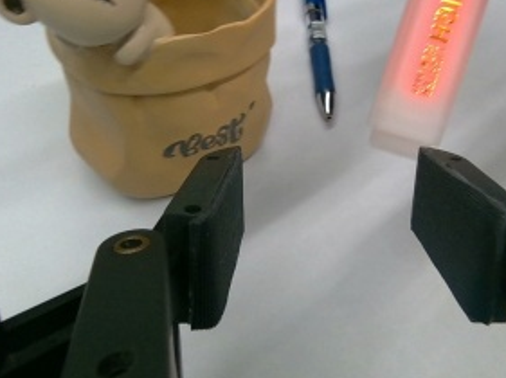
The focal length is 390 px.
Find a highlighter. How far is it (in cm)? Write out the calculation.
Location: (438, 26)
Edges: (394, 38), (466, 62)
Size in pixels = sqrt((466 - 394)^2 + (62 - 38)^2) = 76 px
Real size: about 2.4 cm
Distance from the camera = focal length * real size / size in pixels = 390 * 2.4 / 76 = 12.3 cm
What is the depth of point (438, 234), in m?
0.096
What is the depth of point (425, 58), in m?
0.126
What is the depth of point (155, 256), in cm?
6.7
